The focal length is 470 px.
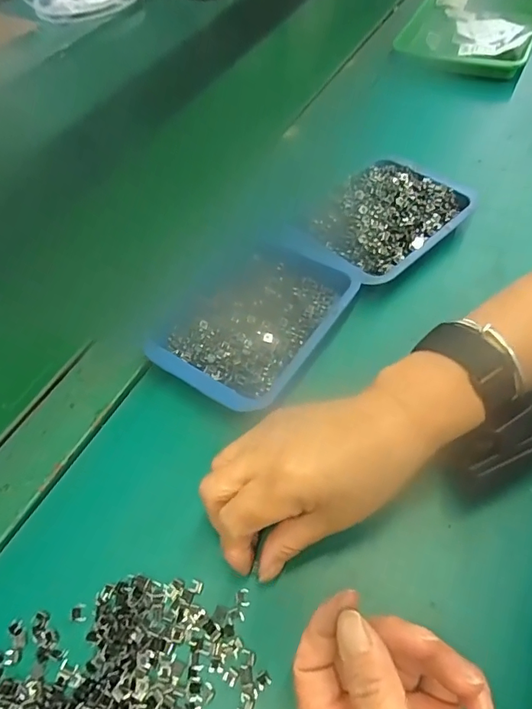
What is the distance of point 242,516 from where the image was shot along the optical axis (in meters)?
0.24

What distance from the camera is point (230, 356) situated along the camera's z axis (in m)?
0.35

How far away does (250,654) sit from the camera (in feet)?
0.82

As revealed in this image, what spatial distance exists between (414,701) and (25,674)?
0.20 meters

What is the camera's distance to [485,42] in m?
0.64

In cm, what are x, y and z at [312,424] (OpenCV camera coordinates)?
(2.6, 4.0, 26.4)

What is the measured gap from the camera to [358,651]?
19.9cm

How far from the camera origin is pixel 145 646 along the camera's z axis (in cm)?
25.3

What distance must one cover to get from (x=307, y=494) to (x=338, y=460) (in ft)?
0.08

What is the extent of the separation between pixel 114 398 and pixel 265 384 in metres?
0.11

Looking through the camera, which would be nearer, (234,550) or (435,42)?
(234,550)

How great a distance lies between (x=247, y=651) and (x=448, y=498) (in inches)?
5.71

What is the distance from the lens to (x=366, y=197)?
41.6 centimetres

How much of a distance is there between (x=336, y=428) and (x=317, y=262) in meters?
0.18

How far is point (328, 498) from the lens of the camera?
0.775ft

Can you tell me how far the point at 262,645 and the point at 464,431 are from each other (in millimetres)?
161

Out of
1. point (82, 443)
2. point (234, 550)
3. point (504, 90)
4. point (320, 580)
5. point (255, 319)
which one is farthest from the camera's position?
point (504, 90)

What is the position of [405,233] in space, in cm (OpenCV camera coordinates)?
(11.8, -10.2, 39.7)

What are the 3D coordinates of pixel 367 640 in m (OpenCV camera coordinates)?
(0.044, 0.123, 0.201)

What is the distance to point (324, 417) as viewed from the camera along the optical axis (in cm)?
26.7

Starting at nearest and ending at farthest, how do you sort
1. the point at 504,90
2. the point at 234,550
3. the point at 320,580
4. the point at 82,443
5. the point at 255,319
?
the point at 234,550
the point at 320,580
the point at 82,443
the point at 255,319
the point at 504,90

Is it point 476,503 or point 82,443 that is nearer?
point 476,503
